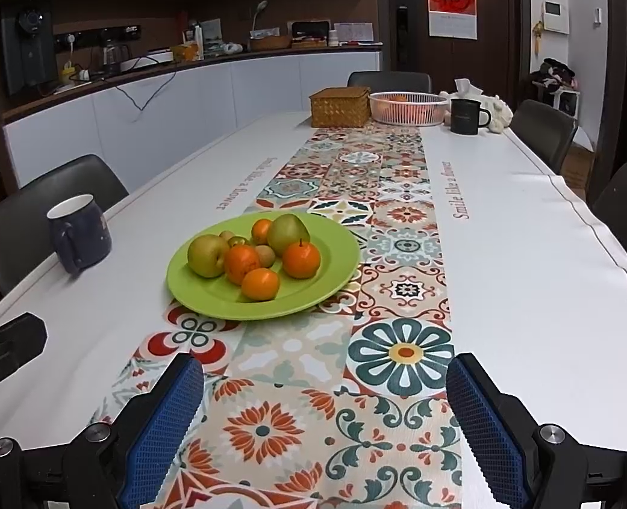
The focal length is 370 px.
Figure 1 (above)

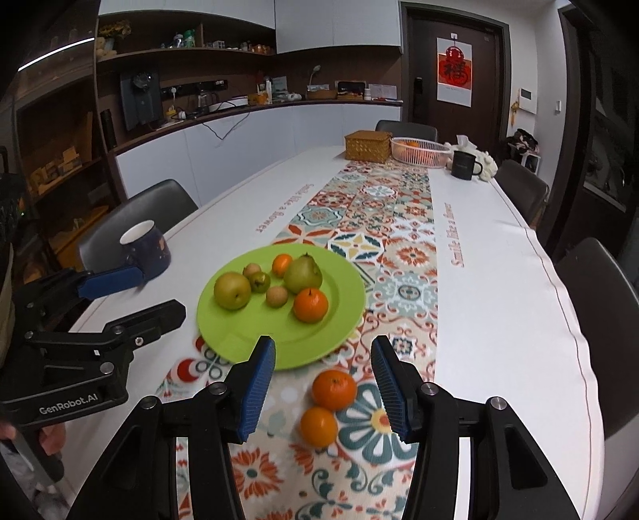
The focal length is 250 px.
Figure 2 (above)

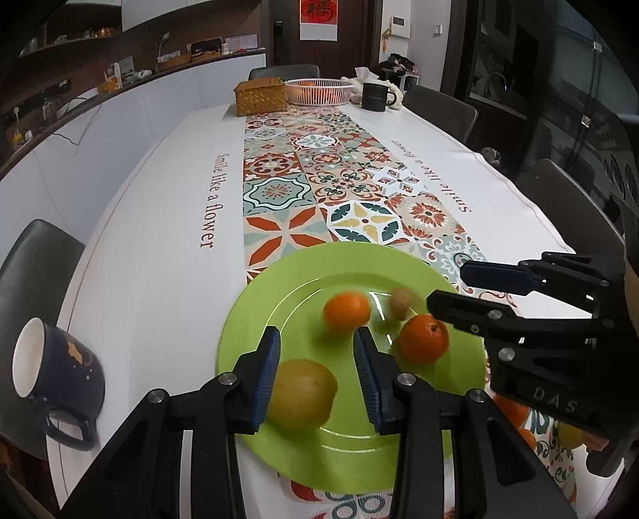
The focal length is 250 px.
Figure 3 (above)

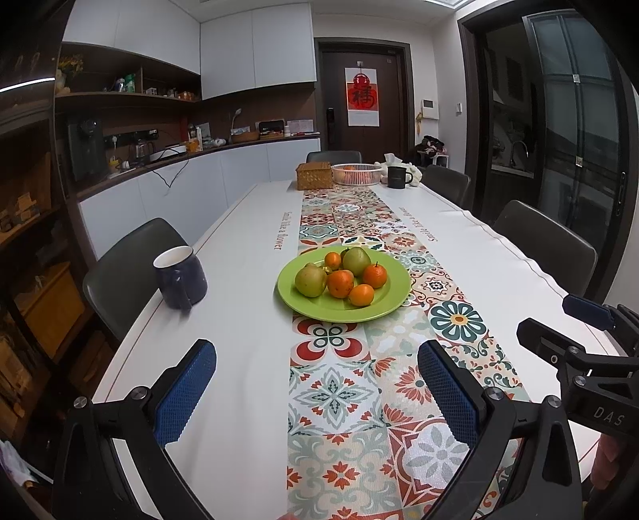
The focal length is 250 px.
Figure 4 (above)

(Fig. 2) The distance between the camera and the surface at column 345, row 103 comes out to 1610 millimeters.
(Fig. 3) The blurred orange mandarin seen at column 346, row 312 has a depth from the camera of 176 millimeters.
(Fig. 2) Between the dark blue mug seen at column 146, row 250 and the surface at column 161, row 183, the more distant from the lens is the surface at column 161, row 183.
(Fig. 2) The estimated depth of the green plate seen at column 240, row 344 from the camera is 258 millimeters.
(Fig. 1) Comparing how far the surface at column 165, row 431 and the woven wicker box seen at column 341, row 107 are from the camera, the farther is the woven wicker box seen at column 341, row 107.
